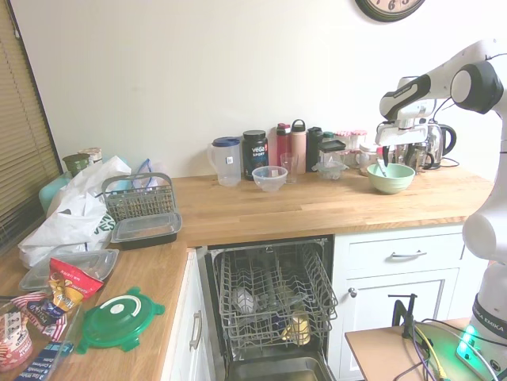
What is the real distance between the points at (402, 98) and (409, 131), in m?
0.28
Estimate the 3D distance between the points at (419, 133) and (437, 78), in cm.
39.5
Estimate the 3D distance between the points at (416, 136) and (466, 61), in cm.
49.9
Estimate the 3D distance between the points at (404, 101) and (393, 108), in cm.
5.8
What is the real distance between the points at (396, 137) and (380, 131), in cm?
7.3
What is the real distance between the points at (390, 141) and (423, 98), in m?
0.31
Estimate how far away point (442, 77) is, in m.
0.84
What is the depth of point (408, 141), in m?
1.23
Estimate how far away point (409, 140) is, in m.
1.23
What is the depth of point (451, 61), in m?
0.80
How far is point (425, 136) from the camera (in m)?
1.22
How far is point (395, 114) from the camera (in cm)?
105.2
